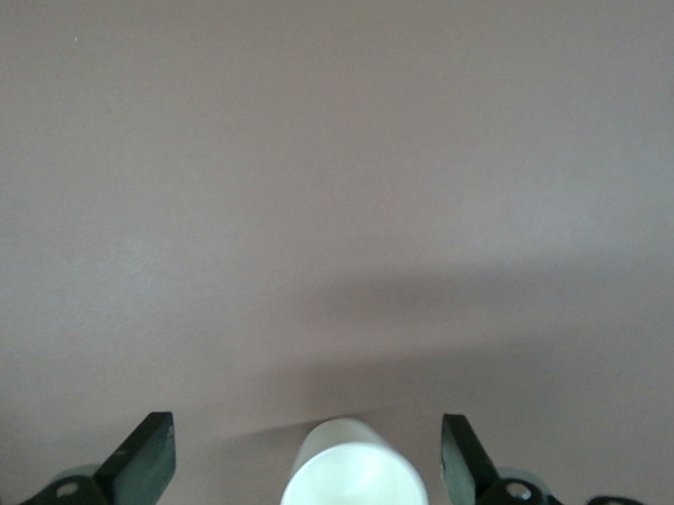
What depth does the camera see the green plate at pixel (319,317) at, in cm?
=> Not in frame
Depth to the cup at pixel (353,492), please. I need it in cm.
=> 30.8
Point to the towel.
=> Towel not visible
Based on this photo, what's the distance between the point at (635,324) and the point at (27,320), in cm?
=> 43.8
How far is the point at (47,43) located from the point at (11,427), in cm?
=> 26.1
